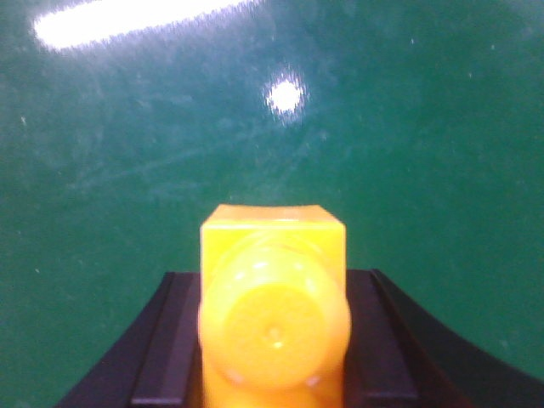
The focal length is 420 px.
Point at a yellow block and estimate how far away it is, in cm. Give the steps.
Location: (274, 327)
Endpoints: (201, 306), (347, 306)
Size in pixels = 347 - 201 = 146 px
True size ≈ 2.8 cm
Depth = focal length * true size / size in pixels = 420 * 2.8 / 146 = 8.1 cm
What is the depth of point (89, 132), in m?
0.243
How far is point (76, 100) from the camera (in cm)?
24.6
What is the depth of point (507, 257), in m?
0.235
